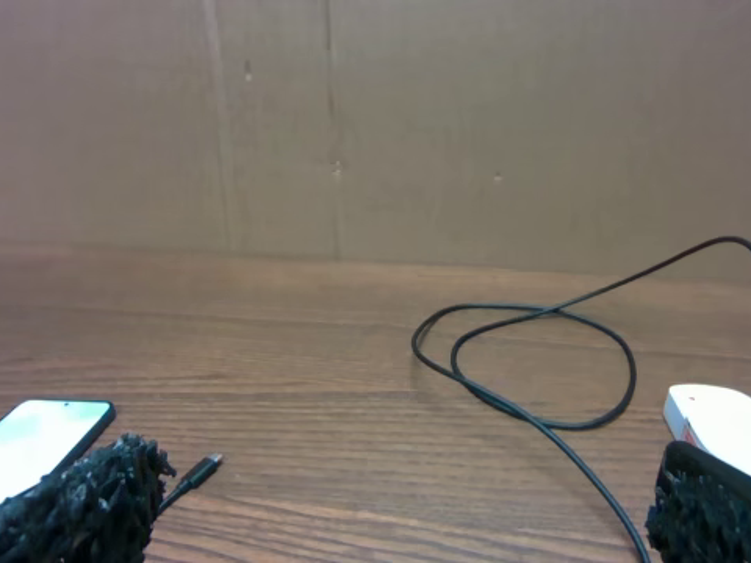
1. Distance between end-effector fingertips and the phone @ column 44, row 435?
roughly 14.8 inches
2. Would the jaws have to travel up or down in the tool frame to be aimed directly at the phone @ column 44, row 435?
down
